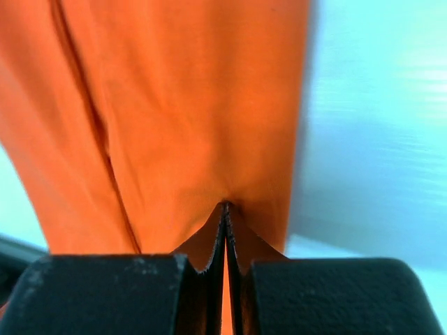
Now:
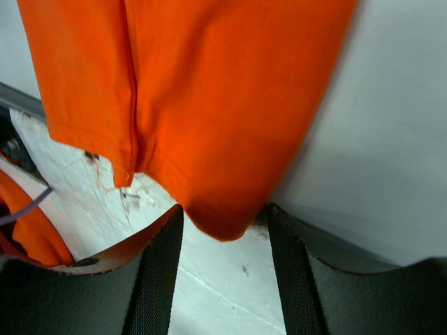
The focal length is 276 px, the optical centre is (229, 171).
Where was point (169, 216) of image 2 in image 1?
on the gripper
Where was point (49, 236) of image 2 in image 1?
out of view
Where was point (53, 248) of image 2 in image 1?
out of view
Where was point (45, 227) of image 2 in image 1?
out of view
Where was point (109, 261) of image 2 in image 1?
on the gripper
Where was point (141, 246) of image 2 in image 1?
on the gripper
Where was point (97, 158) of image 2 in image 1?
hidden
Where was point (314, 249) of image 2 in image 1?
on the gripper
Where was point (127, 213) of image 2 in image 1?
out of view
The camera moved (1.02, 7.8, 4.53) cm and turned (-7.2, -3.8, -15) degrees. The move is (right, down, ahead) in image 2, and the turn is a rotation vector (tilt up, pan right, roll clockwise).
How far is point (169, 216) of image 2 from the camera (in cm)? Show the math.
Match in image 1: it moves with the camera, so can't triangulate
Depth by eye ≈ 12.3 cm
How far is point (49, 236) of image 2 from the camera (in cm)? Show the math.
Match in image 1: out of view, so can't triangulate
Depth by eye ≈ 43.6 cm
